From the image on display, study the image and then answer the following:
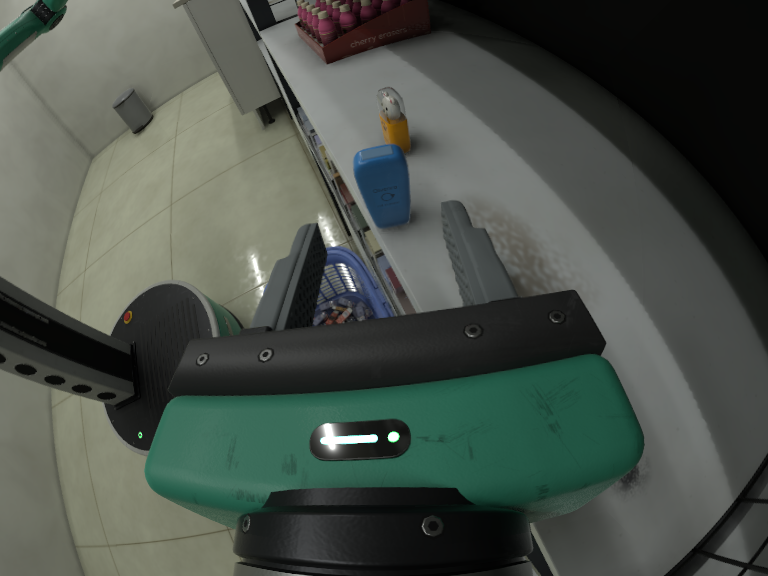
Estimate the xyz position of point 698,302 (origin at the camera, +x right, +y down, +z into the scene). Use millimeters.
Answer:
(230, 11, 163)

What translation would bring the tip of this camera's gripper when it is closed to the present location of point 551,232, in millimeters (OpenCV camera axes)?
(117, -9, 44)

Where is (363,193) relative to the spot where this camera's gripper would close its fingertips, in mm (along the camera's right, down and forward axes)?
(-11, -27, 29)

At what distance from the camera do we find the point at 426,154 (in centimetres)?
25.3

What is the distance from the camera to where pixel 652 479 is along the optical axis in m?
0.126

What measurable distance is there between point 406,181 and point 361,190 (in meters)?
0.027

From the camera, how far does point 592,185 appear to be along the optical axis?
0.217m

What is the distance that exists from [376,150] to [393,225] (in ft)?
0.203

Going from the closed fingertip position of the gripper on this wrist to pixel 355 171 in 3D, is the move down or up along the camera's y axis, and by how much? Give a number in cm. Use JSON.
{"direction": "up", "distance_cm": 3.5}

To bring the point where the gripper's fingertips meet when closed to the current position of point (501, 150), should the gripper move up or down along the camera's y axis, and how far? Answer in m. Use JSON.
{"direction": "up", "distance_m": 0.084}

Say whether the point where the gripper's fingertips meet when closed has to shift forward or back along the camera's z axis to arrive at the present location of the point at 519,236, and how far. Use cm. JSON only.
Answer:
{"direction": "forward", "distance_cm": 4.5}

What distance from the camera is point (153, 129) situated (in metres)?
2.055

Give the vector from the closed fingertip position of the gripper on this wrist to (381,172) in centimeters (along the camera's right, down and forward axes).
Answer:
(0.0, -3.5, 1.4)

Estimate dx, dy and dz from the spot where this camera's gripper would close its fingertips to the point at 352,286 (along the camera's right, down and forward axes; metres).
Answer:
(-0.101, 0.025, 0.908)

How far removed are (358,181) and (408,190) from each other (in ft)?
0.105

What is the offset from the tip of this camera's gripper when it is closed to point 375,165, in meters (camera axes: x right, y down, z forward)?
(-0.003, -0.037, 0.009)

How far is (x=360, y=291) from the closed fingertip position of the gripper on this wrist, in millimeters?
914

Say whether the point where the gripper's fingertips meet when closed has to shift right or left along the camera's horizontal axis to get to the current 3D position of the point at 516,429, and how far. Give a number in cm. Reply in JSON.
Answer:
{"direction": "right", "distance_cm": 2.5}

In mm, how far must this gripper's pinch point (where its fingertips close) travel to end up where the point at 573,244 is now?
136

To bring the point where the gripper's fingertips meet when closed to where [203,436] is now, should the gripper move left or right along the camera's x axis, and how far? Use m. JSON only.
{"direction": "left", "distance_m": 0.039}
